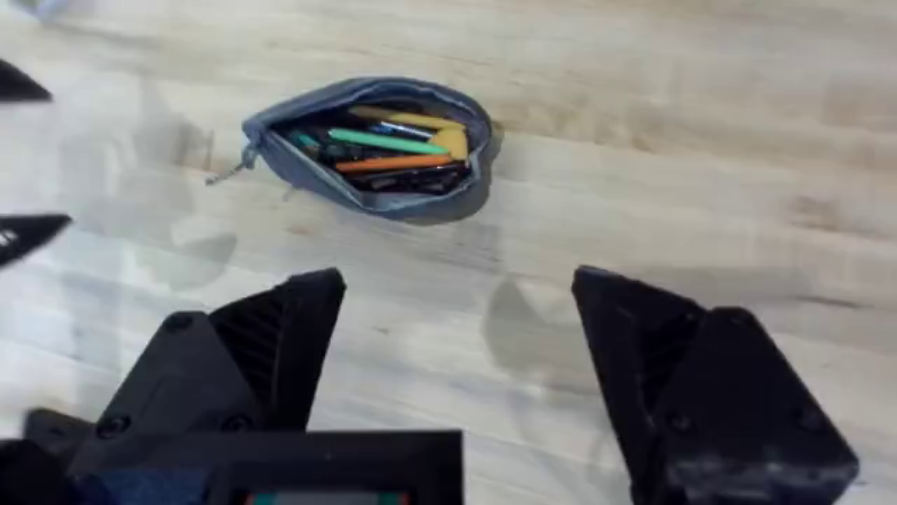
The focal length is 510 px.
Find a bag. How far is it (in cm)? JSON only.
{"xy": [384, 91], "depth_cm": 42.9}
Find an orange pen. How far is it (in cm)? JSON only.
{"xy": [400, 162], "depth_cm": 45.6}
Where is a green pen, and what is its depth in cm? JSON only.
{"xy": [341, 133], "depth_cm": 47.4}
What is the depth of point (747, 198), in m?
0.439
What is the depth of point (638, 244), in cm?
45.4
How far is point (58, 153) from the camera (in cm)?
59.1
